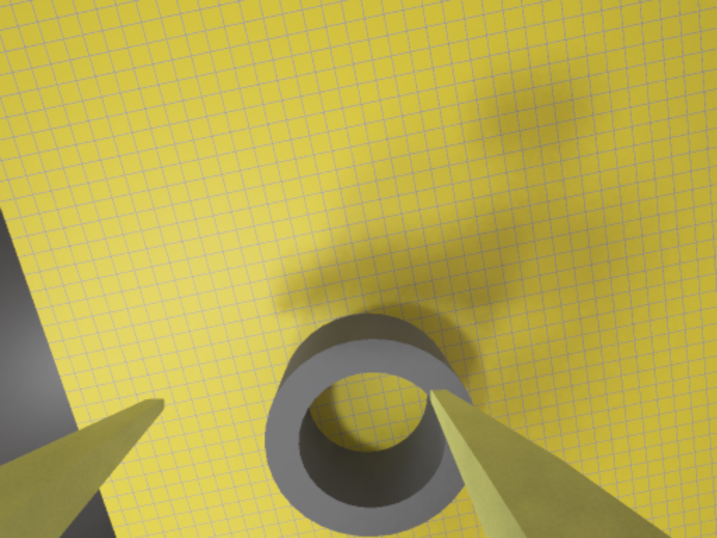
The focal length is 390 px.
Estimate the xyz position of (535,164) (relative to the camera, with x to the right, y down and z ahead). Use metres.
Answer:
(0.104, -0.061, 0.228)

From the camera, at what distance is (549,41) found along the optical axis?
0.22 meters

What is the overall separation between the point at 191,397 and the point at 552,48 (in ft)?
0.98

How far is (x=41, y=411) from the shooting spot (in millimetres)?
245

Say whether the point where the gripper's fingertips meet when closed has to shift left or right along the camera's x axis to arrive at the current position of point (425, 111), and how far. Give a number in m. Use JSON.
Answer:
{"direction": "right", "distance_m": 0.061}

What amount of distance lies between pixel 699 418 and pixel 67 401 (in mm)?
409

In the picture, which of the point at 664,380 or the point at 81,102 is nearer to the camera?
the point at 81,102

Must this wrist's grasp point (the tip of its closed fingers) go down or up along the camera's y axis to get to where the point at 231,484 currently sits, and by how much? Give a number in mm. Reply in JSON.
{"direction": "down", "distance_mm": 92}

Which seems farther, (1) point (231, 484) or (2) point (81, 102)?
(1) point (231, 484)

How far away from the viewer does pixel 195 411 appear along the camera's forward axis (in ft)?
0.81

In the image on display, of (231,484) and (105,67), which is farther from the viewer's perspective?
(231,484)

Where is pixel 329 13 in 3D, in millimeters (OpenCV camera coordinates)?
(-16, -140, 212)

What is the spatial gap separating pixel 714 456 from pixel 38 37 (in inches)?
19.15

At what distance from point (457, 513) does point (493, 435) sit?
19.6 centimetres

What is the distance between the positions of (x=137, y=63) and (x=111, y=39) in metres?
0.02

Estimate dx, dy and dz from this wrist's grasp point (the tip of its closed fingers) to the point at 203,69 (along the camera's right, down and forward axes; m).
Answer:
(-0.063, -0.160, 0.068)

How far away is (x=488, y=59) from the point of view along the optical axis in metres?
0.22

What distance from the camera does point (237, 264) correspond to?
232mm

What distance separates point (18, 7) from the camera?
8.19 inches

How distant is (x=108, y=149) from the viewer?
0.22m

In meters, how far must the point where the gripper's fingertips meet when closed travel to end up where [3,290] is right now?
0.21

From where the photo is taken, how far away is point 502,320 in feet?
0.79

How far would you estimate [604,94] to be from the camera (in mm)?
223

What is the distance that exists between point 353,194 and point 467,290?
0.09 m

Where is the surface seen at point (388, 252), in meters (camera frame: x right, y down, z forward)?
(0.018, -0.010, 0.233)
